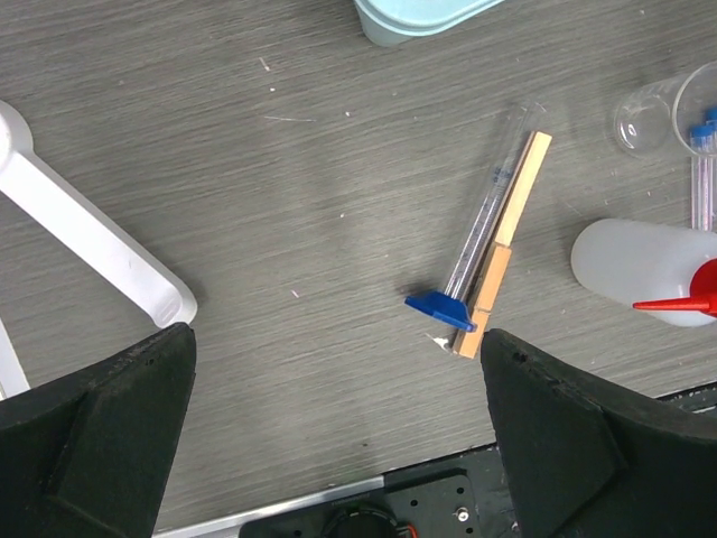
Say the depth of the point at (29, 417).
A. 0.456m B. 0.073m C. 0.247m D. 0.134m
B
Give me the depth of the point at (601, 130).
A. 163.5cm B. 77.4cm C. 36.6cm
C
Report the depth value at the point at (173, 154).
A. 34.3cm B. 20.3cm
A
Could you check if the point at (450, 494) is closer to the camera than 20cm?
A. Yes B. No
B
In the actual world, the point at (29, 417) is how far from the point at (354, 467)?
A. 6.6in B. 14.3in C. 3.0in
B
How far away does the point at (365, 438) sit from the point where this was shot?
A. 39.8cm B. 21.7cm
A
